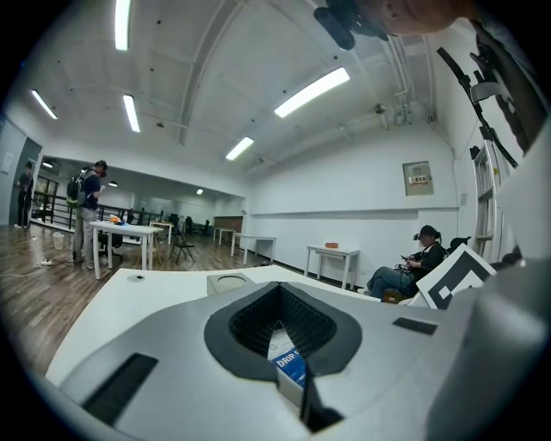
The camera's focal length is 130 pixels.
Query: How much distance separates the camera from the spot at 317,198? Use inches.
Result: ~110.7in
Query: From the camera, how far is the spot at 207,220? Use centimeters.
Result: ~589.2cm
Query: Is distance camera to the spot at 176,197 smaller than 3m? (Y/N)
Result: N
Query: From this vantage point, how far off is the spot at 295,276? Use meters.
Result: ~0.633m
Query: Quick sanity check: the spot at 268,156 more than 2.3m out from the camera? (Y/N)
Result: Y
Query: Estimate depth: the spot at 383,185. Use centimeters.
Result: ~181.7cm
